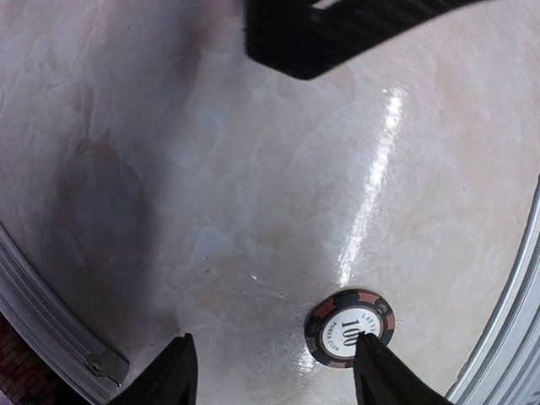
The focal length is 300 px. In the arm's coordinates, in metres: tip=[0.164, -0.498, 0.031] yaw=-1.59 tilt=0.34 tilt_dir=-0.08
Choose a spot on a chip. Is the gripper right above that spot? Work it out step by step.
Chip: at (351, 312)
Going straight down, the gripper lands at: (272, 319)
Gap right in the image ~ 0.033 m
Gap up in the image ~ 0.002 m
Image right, in the arm's axes = (cos(yaw), sin(yaw)) = (cos(-1.59), sin(-1.59)) = (-0.019, -1.000)
Image up, in the arm's axes = (-sin(yaw), cos(yaw)) = (1.000, -0.019)
Move = gap right * image right + gap up * image up = 0.033 * (-0.019, -1.000) + 0.002 * (1.000, -0.019) = (0.001, -0.033) m
New position = tip + move = (0.164, -0.498) + (0.001, -0.033) = (0.165, -0.531) m
Length of the move = sqrt(0.001**2 + (-0.033)**2) = 0.033 m
Lined up (within 0.02 m)? 0.033 >= 0.02, so no
